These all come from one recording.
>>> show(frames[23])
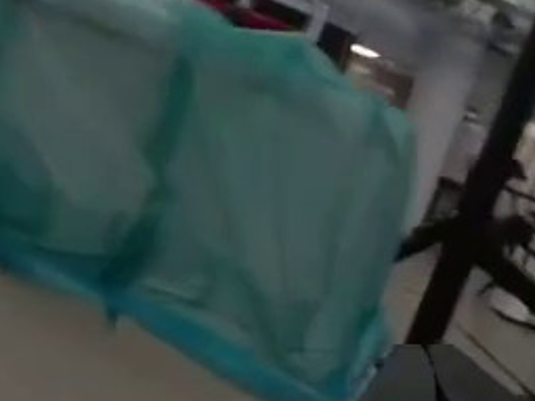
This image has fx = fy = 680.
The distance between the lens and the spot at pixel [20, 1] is 22.4 cm.
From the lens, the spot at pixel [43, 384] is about 26.1 cm away.
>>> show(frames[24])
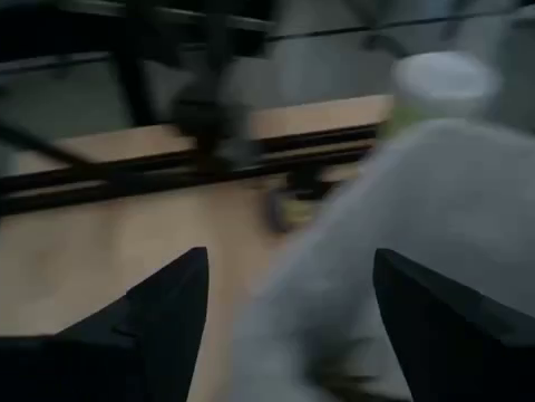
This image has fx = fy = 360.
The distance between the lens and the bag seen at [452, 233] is 25.6 cm.
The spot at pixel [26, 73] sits 230.6 cm from the camera.
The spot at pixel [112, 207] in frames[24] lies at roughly 58.5 cm from the camera.
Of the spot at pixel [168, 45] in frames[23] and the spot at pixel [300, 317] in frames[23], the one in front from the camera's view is the spot at pixel [168, 45] in frames[23].
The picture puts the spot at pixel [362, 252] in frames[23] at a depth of 28.5 cm.
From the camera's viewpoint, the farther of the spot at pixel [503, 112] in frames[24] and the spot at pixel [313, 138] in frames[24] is the spot at pixel [503, 112] in frames[24].
